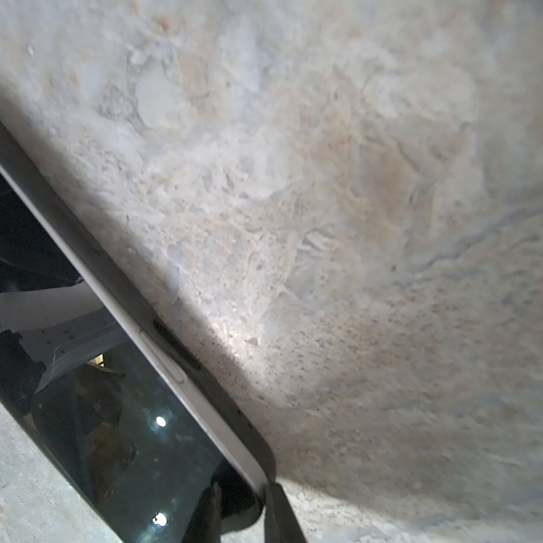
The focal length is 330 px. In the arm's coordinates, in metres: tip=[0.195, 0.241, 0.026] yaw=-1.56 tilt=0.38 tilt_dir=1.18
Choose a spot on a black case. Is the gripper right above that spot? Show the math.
Black case: pixel (221, 407)
Spot straight below the gripper: (234, 499)
Error right in the picture: about -0.006 m
Error up in the picture: about 0.024 m
Picture right, in the arm's axes = (cos(yaw), sin(yaw)) = (cos(-1.56), sin(-1.56)) = (0.011, -1.000)
Picture up, in the arm's axes = (-sin(yaw), cos(yaw)) = (1.000, 0.011)
Move = error right * picture right + error up * picture up = -0.006 * (0.011, -1.000) + 0.024 * (1.000, 0.011) = (0.024, 0.006) m
Target = tip + move = (0.195, 0.241) + (0.024, 0.006) = (0.219, 0.247) m
Length of the move = sqrt(0.024^2 + 0.006^2) = 0.025 m
Lined up (within 0.02 m)? 0.025 >= 0.02, so no
